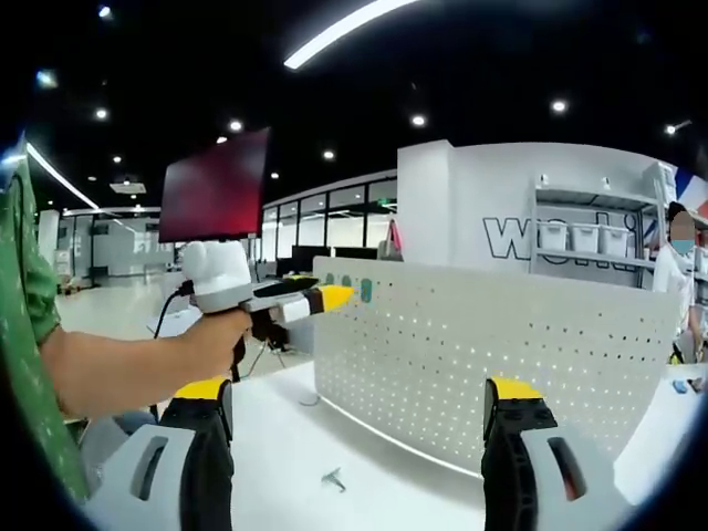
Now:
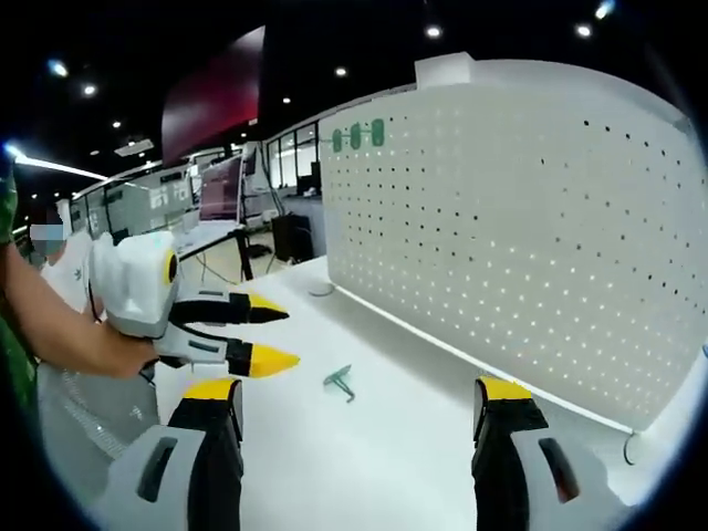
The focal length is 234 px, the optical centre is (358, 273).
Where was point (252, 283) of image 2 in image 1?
[243, 386]
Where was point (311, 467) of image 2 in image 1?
out of view
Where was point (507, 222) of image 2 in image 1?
[460, 377]
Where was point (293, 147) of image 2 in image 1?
[275, 221]
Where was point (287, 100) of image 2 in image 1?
[275, 175]
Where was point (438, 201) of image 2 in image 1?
[410, 357]
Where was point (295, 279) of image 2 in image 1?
[284, 387]
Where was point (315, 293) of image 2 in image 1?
[304, 403]
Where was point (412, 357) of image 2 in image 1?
[386, 460]
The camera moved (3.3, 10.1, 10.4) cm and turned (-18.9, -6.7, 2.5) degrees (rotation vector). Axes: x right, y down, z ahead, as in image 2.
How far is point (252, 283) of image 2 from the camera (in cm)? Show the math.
Same point in image 1: (243, 386)
Lens distortion: too large to triangulate
Depth ~ 56.7 cm
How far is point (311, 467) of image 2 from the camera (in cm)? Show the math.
Same point in image 1: out of view, so can't triangulate
Depth ~ 17.4 cm
